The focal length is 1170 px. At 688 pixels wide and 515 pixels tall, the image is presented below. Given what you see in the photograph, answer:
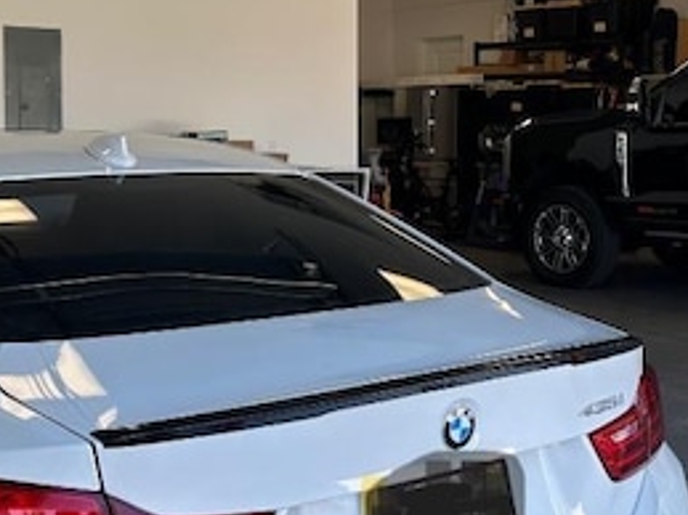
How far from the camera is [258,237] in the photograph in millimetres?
2488

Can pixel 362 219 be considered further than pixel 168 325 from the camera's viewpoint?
Yes

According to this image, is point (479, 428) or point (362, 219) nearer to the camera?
point (479, 428)

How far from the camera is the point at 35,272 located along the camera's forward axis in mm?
2132

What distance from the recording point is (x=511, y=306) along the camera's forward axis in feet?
7.50

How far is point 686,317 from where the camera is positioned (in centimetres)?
780

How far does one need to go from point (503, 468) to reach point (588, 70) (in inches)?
474

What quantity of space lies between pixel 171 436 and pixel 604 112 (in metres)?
8.00

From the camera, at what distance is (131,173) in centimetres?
249

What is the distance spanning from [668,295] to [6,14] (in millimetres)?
5125

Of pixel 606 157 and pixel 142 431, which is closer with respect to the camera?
pixel 142 431

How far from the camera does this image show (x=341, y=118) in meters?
9.67

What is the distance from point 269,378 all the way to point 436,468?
0.28 metres

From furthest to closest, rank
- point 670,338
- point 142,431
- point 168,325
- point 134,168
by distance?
point 670,338, point 134,168, point 168,325, point 142,431

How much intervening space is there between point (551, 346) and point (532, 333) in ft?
0.24

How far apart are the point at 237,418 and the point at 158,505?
0.16 metres

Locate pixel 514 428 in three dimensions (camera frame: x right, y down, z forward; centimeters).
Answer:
(26, 26, 184)

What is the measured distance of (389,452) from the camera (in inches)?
67.0

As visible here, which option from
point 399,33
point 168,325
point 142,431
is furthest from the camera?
point 399,33

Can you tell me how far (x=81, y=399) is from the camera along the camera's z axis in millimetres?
1642

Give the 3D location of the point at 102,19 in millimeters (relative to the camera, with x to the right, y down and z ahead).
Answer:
(-1717, -1691, 8247)

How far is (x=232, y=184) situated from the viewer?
2629 mm

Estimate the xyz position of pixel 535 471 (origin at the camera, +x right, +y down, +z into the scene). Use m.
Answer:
(0.30, 0.34, 1.88)
